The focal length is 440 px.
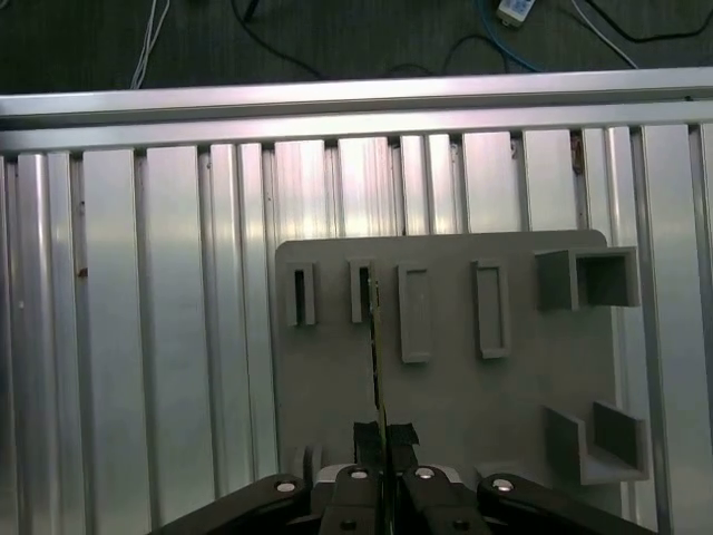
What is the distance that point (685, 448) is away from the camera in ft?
0.919

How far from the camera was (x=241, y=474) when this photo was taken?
0.270 meters

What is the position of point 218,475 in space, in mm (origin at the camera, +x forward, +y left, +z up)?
(269, 83, -124)

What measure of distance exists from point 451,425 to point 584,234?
0.476 feet

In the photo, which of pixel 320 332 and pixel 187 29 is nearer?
pixel 320 332

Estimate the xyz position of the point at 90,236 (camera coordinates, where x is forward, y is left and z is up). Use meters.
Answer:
(0.272, 0.164, 0.023)

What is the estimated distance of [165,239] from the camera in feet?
0.897

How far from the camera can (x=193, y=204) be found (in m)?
0.274

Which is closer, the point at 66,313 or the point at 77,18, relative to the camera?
the point at 66,313

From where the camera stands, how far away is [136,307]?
0.271 metres

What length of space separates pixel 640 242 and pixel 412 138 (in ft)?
0.536

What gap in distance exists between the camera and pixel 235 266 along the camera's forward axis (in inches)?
10.82

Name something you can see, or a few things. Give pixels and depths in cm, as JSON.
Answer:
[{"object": "table", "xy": [166, 336], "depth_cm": 27.1}, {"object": "tray", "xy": [457, 412], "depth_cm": 26.8}]

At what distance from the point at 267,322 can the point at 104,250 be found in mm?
111

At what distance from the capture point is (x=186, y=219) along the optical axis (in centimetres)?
27.4

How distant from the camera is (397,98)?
0.279 m
